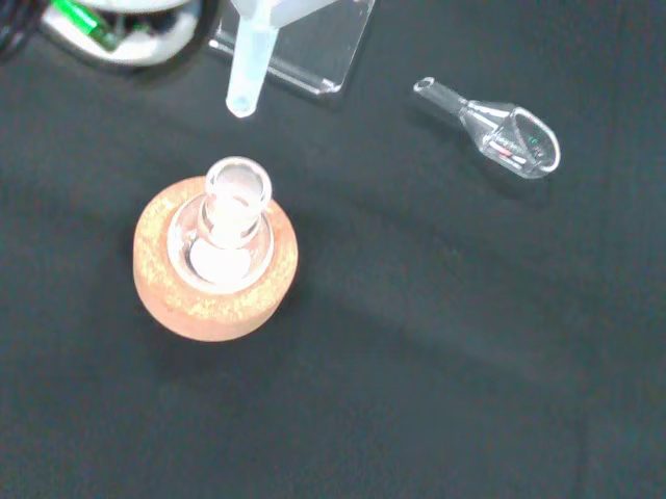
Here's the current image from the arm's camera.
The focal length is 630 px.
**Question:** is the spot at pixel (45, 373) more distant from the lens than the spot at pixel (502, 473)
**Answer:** no

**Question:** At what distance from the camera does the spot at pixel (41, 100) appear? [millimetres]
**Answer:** 343

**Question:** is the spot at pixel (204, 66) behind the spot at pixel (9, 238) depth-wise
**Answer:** yes

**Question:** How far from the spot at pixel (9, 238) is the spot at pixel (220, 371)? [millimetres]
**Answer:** 120

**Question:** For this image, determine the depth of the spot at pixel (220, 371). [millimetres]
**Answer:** 316

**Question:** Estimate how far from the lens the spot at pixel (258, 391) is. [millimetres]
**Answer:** 318

